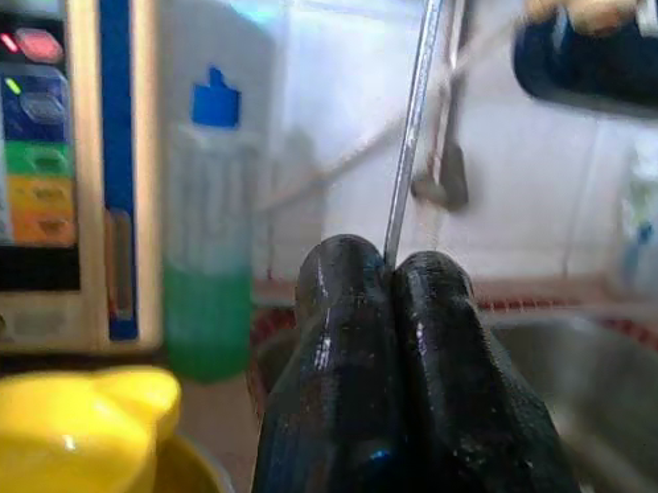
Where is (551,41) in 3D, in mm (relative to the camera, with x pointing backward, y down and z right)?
(-523, -207, 225)

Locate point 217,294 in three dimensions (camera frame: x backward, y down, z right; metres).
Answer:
(-0.348, 0.031, -0.073)

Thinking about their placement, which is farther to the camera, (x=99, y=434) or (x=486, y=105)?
(x=486, y=105)

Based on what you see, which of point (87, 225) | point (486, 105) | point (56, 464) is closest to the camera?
point (56, 464)

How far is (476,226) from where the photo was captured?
2.001 ft

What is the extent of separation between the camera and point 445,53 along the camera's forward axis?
20.45 inches

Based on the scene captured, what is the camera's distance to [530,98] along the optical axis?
58.7cm

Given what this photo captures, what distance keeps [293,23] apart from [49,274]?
0.313 m

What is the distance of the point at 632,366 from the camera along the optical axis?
52.8 centimetres

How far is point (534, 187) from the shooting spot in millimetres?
621

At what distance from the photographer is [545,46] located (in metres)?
0.527

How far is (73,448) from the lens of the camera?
24.3 cm

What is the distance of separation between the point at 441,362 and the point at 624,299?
61.7cm

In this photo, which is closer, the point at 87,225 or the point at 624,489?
the point at 87,225

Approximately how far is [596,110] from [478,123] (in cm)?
15.9

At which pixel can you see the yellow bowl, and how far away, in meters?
[31,450], 0.239 meters

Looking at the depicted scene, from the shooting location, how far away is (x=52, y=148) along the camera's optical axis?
0.988ft

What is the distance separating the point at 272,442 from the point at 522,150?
602mm

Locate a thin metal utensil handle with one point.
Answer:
(415, 87)
